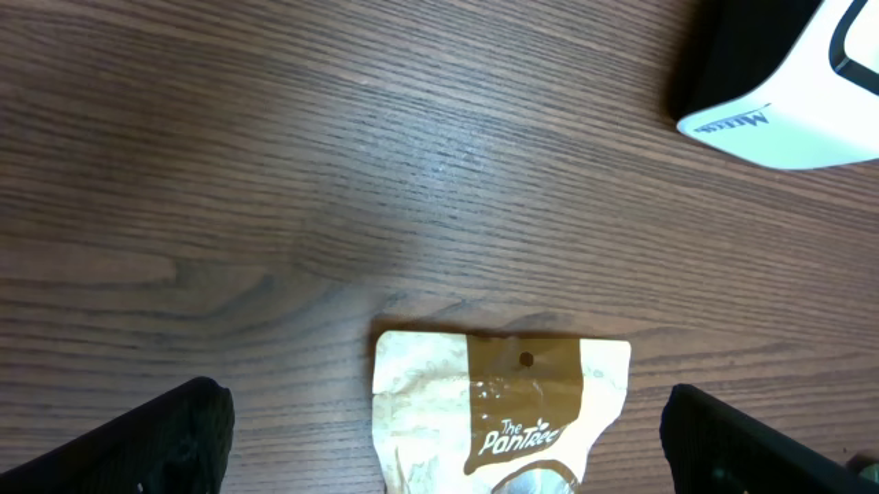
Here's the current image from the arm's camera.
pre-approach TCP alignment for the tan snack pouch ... Right: 1.0 in, then down: 3.3 in
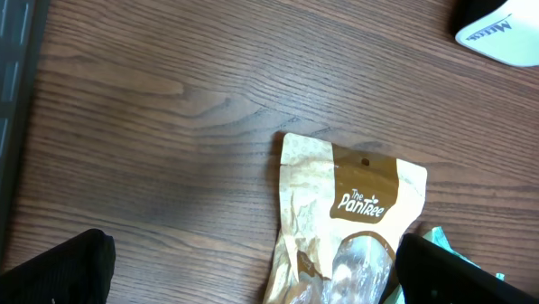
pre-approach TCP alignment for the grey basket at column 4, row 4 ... Left: 5.3 in, then up: 2.8 in
